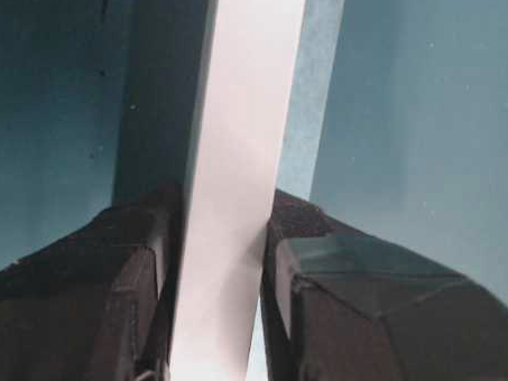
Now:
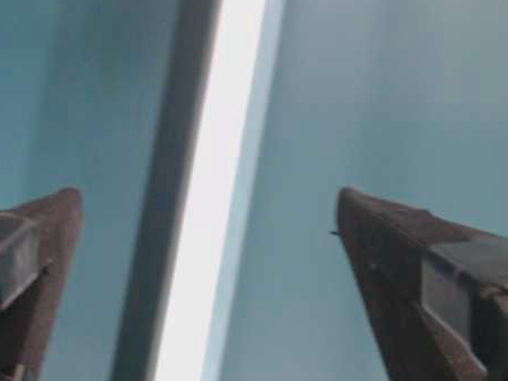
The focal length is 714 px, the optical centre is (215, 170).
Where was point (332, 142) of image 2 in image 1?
[469, 81]
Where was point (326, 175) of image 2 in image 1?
[453, 141]
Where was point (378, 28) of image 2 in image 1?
out of view
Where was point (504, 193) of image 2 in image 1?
out of view
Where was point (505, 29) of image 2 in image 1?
out of view
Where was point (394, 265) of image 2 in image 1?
on the gripper
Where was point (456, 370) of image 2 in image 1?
on the gripper
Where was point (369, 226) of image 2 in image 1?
on the gripper
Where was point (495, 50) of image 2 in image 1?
out of view
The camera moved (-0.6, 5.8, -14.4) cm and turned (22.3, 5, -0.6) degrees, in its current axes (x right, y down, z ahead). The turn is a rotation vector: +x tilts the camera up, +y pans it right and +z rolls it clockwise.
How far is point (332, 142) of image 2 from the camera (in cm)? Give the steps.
Match in image 1: (469, 81)
Lens distortion: small
With the camera's turn undone = (469, 81) rotated by (-22.3, -5, 0.6) degrees = (406, 365)
Disparity in y = 365 - 142 = 223 px
Pixels from centre = 365 - 170 = 195 px
Depth = (focal length × move down - pixels from centre × move ahead) / disparity = (714 × 5.8 - 195 × (-14.4)) / 223 = (4141.2 - (-2808)) / 223 = 6949.2 / 223 = 31.2 cm
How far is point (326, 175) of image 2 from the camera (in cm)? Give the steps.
Match in image 1: (453, 141)
Lens distortion: small
With the camera's turn undone = (453, 141) rotated by (-22.3, -5, 0.6) degrees = (396, 429)
Disparity in y = 429 - 175 = 254 px
Pixels from centre = 429 - 170 = 259 px
Depth = (focal length × move down - pixels from centre × move ahead) / disparity = (714 × 5.8 - 259 × (-14.4)) / 254 = (4141.2 - (-3729.6)) / 254 = 7870.8 / 254 = 31.0 cm
